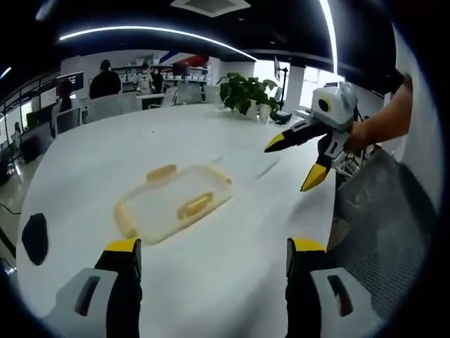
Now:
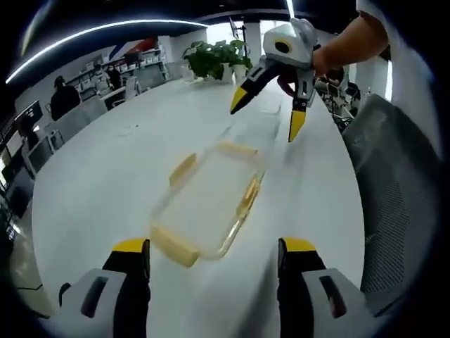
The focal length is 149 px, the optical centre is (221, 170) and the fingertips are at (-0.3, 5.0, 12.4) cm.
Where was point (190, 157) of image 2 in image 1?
[169, 166]
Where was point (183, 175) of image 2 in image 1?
[161, 178]
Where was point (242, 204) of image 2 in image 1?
[182, 210]
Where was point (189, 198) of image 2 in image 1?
[156, 195]
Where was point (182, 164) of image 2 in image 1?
[161, 169]
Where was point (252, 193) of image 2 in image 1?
[198, 206]
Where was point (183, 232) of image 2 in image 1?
[136, 214]
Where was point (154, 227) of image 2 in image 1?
[119, 202]
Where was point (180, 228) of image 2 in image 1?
[136, 211]
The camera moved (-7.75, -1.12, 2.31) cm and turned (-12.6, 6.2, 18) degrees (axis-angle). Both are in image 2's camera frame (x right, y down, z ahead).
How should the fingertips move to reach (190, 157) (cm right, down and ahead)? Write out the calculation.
Match in image 1: (169, 166)
Lens distortion: small
Without the rotation = (169, 166) rotated by (12.6, -6.2, -18) degrees = (145, 152)
Disparity in x = 145 − 190 = -45 px
Pixels from centre = 145 − 221 = -76 px
Depth = (focal length × move right − pixels from centre × move ahead) / disparity = (149 × (-7.75) − (-76) × 2.31) / (-45) = (-1154.75 − (-175.56)) / (-45) = -979.19 / (-45) = 21.8 cm
Right of the camera ≈ -4.6 cm
Down from the camera ≈ -2.0 cm
From the fingertips = (right, down, depth) − fingertips = (-4.6, -2.0, 21.8) − (-0.3, 5.0, 12.4) = (-4.3, -7.0, 9.4) cm
Between the fingers? no
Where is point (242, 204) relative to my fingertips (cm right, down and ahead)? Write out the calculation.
Match in image 1: (182, 210)
Lens distortion: small
Without the rotation = (182, 210) rotated by (12.6, -6.2, -18) degrees = (176, 190)
Disparity in x = 176 − 242 = -66 px
Pixels from centre = 176 − 221 = -45 px
Depth = (focal length × move right − pixels from centre × move ahead) / disparity = (149 × (-7.75) − (-45) × 2.31) / (-66) = (-1154.75 − (-103.95)) / (-66) = -1050.8 / (-66) = 15.9 cm
Right of the camera = (x − centre x) × depth / focal length = (242 − 221) × 15.9 / 149 = 2.2 cm
Down from the camera = (y − centre y) × depth / focal length = (204 − 170) × 15.9 / 149 = 3.6 cm
From the fingertips = (right, down, depth) − fingertips = (2.2, 3.6, 15.9) − (-0.3, 5.0, 12.4) = (2.5, -1.4, 3.5) cm
Between the fingers? no
